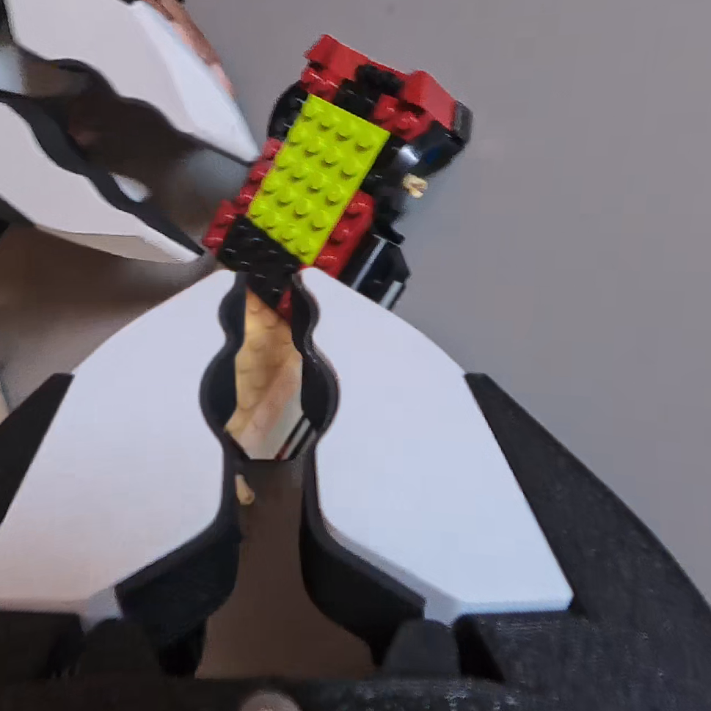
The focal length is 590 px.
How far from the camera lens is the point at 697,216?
0.135 meters

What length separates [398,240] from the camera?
169 millimetres

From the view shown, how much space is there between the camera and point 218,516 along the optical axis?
0.072 m

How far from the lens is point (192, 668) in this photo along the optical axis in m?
0.198

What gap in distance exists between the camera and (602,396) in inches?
5.57

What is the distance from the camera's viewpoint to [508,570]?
0.071m

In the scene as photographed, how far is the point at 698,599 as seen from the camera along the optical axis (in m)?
0.072

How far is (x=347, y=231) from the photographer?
0.515ft

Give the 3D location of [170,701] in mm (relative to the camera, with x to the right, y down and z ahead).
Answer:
(-17, 30, 52)

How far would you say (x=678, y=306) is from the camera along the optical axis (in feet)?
0.443
